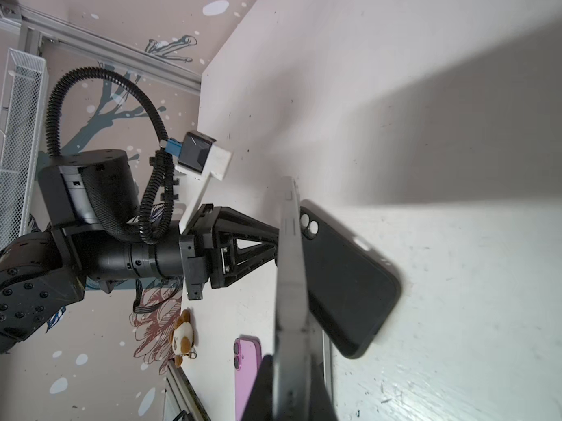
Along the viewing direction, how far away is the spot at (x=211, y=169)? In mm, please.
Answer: 263
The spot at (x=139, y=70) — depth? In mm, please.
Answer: 713
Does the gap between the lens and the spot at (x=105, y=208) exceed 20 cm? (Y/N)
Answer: Y.
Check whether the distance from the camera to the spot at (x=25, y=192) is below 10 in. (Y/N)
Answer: N.
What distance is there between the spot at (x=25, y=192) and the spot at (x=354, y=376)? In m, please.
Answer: 0.675
